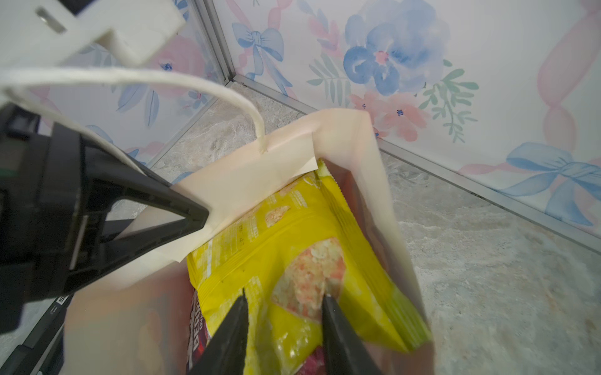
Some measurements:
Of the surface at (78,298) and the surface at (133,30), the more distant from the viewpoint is the surface at (78,298).
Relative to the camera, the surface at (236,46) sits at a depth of 0.518 metres.
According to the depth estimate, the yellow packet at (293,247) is 0.126 metres from the camera.
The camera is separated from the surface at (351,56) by 0.364 metres.
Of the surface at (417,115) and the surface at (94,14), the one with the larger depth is the surface at (417,115).
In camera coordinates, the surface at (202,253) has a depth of 0.165 metres.
